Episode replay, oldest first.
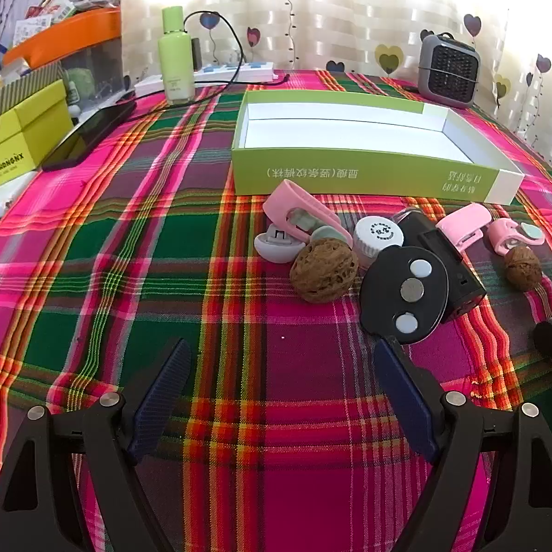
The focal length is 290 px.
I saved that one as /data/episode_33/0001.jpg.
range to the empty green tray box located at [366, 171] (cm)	17.3
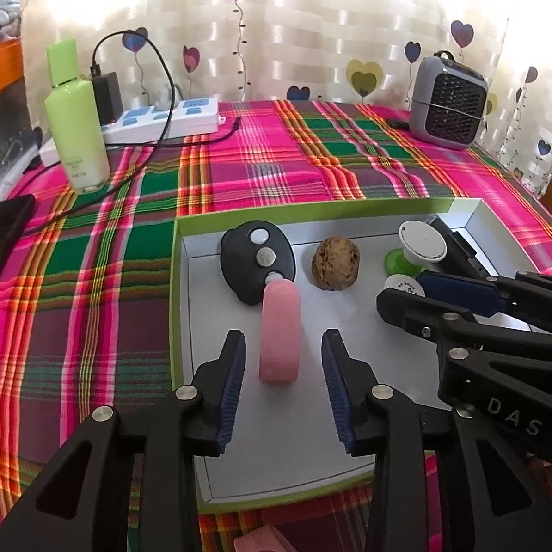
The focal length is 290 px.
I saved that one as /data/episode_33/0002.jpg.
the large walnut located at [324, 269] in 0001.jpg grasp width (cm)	2.8
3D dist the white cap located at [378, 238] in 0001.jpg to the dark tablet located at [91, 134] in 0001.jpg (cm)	35.2
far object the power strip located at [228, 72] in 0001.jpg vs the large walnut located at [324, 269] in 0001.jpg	power strip
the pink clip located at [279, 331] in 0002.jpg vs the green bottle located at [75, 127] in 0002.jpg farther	green bottle
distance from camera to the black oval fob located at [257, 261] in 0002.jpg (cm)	15.0
